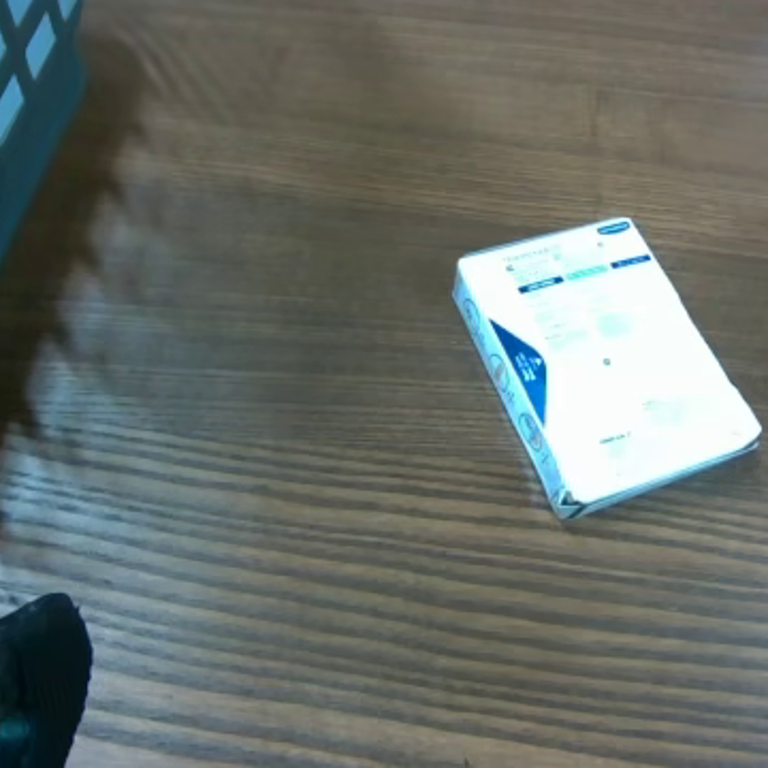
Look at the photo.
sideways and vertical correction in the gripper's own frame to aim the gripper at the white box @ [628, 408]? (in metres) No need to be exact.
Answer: right: 0.06, down: 0.04
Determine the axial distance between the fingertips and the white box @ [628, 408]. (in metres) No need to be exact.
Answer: 0.15
